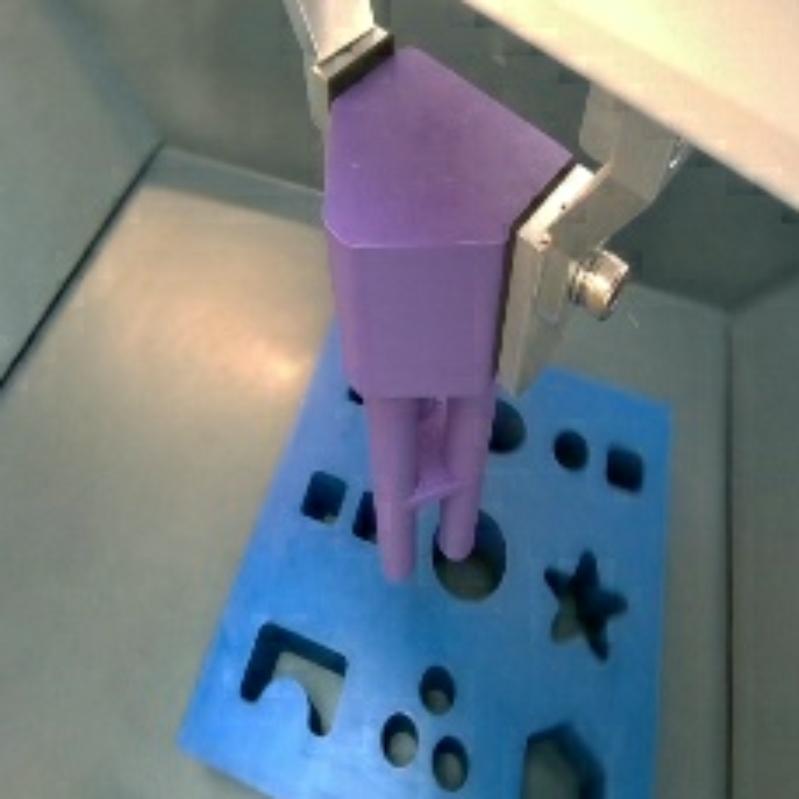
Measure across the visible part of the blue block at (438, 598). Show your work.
True span ≈ 22.8 cm
Edge pixels: (242, 565), (658, 637)
Span in the image = √((658 − 242)² + (637 − 565)²) = 422 px
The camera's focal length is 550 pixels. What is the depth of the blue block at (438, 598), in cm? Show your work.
Distance = focal length × true span / span in the image = 550 × 22.8 / 422 = 29.7 cm
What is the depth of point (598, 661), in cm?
28.4
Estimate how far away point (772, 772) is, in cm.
28.4
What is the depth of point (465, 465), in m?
0.185
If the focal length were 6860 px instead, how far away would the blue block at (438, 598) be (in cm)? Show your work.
Distance = focal length × true span / span in the image = 6860 × 22.8 / 422 = 370.6 cm
